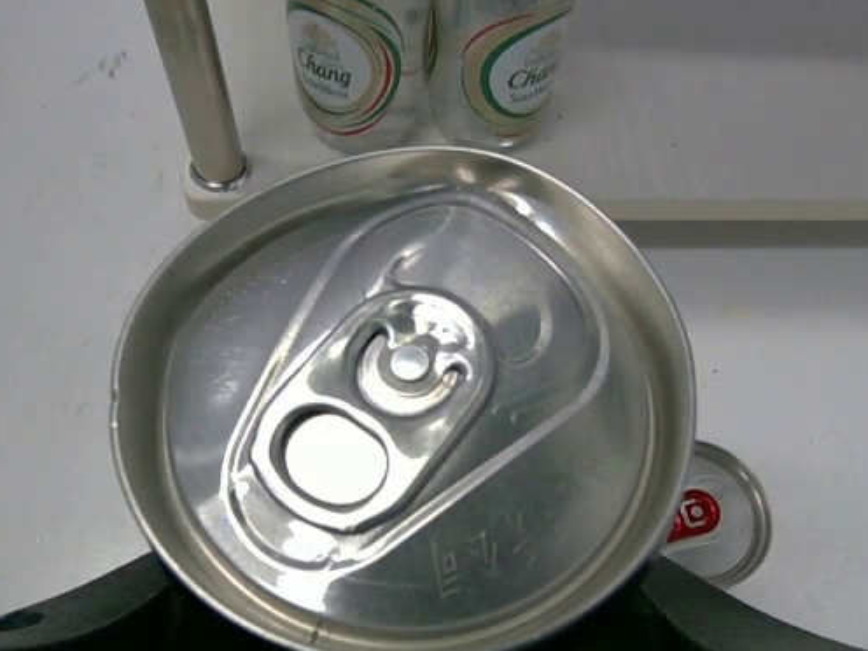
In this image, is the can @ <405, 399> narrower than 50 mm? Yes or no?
No.
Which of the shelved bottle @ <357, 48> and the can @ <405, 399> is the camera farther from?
shelved bottle
